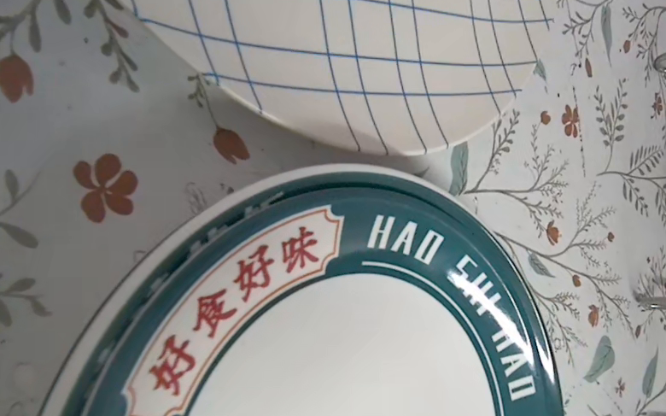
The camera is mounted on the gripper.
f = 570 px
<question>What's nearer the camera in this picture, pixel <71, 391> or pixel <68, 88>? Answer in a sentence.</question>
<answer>Looking at pixel <71, 391> and pixel <68, 88>, the camera sits closer to pixel <71, 391>.</answer>
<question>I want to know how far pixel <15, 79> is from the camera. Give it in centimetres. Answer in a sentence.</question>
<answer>In camera coordinates, pixel <15, 79> has a depth of 16.1 cm.</answer>
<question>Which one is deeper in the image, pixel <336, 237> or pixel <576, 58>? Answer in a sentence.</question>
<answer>Depth comparison of pixel <576, 58> and pixel <336, 237>: the farther is pixel <576, 58>.</answer>
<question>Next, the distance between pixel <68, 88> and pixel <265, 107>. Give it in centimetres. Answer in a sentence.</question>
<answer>distance from pixel <68, 88> to pixel <265, 107> is roughly 5.0 cm</answer>
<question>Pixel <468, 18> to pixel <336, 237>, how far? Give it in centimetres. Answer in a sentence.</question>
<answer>As the crow flies, pixel <468, 18> to pixel <336, 237> is 12.6 cm.</answer>
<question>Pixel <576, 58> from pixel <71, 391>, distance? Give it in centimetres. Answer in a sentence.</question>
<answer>The straight-line distance between pixel <576, 58> and pixel <71, 391> is 28.5 cm.</answer>
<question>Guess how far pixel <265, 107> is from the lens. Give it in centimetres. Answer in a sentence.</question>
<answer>The range from the camera to pixel <265, 107> is 18.3 cm.</answer>
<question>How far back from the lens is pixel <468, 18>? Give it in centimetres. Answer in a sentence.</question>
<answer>In this image, the depth of pixel <468, 18> is roughly 25.1 cm.</answer>
